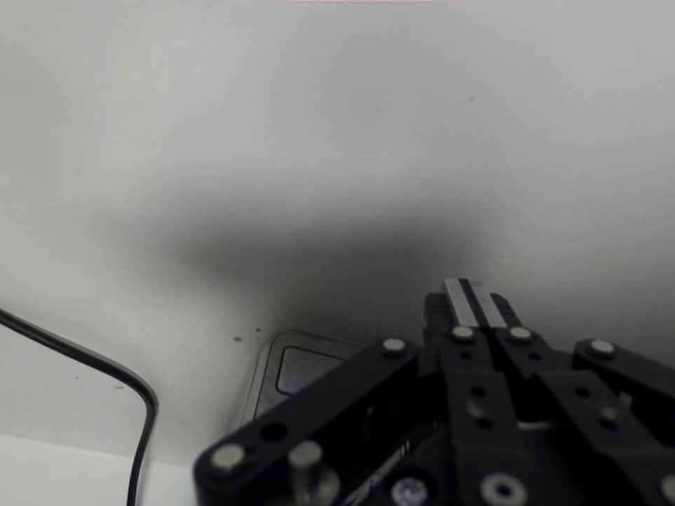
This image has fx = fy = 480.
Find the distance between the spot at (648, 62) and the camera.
Roughly 0.156 metres.
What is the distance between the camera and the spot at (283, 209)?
Roughly 0.223 metres.
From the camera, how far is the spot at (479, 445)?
Roughly 0.079 metres.
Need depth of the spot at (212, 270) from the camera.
Roughly 0.261 metres.
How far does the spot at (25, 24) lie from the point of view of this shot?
Roughly 0.173 metres.
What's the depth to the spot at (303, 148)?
Roughly 0.198 metres.
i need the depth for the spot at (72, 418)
Roughly 0.428 metres.
